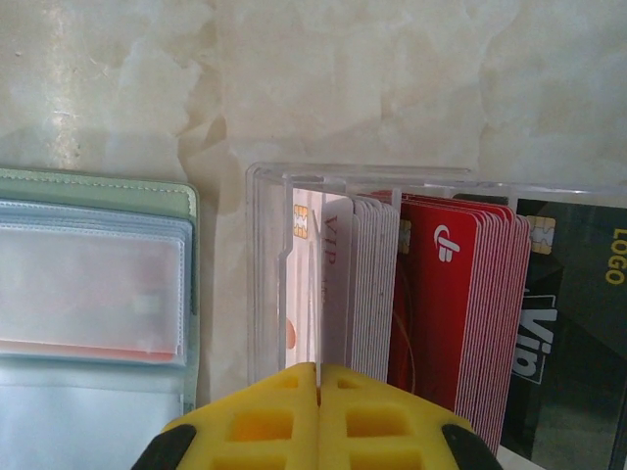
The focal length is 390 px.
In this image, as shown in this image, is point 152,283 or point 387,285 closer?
point 387,285

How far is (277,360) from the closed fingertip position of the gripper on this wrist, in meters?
0.086

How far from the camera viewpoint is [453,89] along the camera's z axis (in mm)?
158

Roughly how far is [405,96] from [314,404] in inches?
5.14

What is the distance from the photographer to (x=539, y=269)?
0.116 metres

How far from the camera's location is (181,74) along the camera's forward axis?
0.500ft

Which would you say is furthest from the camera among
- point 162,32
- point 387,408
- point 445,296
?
point 162,32

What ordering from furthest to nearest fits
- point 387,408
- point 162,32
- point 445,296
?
point 162,32 > point 445,296 > point 387,408

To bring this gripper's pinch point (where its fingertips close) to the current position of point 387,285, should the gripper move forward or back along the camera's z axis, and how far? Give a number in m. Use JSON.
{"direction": "forward", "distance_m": 0.023}

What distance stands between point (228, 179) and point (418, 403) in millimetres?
120

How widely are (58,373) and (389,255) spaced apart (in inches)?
6.00

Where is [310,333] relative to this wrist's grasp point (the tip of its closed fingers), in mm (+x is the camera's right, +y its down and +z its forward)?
(-2, -2, 41)

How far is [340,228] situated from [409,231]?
22mm

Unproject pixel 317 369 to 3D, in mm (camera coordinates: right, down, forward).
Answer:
(1, 29, 85)

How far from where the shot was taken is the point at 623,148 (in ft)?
0.548

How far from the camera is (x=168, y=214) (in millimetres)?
157

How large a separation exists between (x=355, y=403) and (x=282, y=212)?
99mm

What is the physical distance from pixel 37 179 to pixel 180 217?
0.059 m

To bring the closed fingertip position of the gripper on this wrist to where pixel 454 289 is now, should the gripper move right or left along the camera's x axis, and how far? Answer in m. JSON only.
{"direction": "right", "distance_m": 0.040}

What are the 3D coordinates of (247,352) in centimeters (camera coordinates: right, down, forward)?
(-3.1, 5.3, 17.9)

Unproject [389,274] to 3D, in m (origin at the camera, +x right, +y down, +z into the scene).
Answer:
(0.023, 0.011, 0.115)

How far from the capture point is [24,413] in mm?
167

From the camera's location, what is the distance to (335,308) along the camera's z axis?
0.120 meters

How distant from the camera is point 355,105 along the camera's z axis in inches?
6.22

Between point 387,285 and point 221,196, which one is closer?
point 387,285

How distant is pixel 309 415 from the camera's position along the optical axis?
6.7cm
